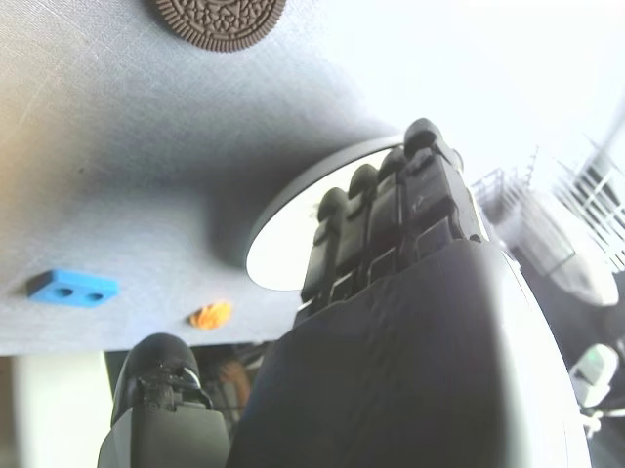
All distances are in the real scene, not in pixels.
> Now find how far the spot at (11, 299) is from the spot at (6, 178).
~102 mm
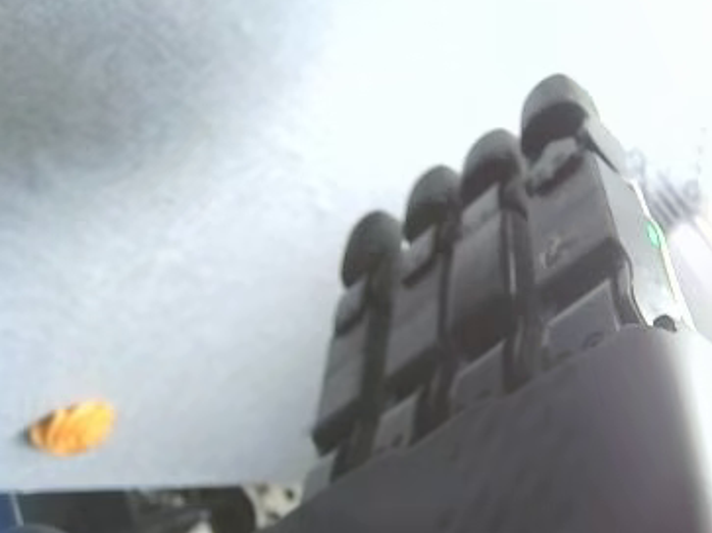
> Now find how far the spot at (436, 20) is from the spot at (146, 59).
~99 mm
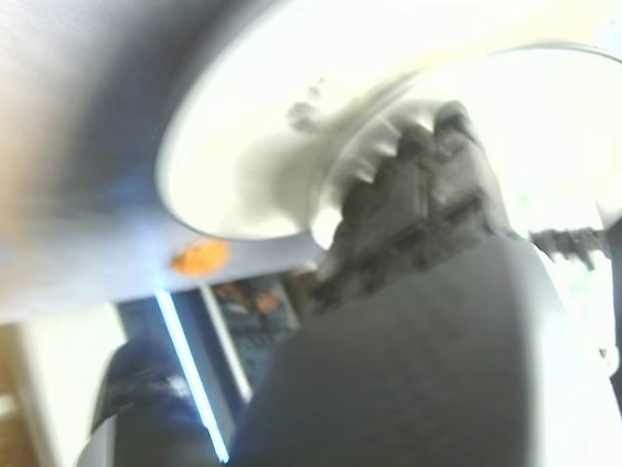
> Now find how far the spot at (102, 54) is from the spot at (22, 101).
~26 mm
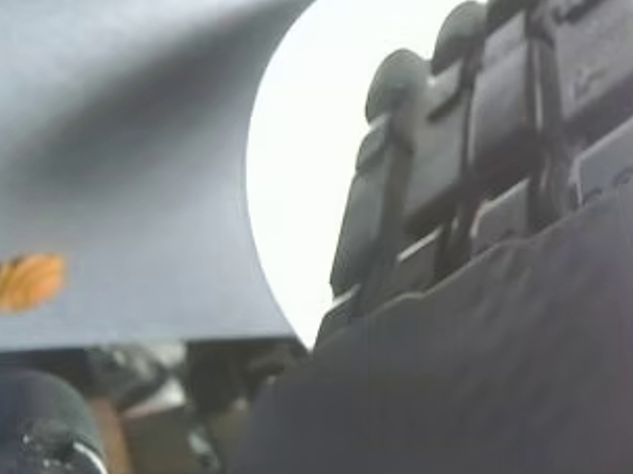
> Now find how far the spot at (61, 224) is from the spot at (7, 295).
~49 mm
